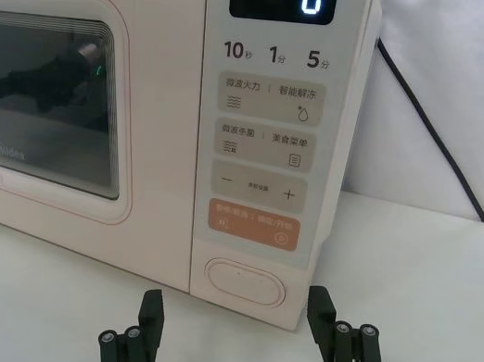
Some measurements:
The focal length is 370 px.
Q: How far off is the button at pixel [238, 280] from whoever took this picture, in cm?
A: 25.4 cm
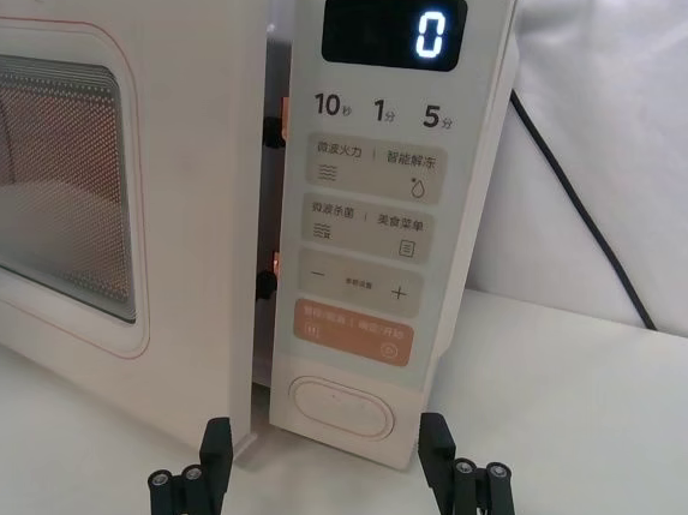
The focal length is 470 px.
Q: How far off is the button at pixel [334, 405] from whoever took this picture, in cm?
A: 25.2 cm
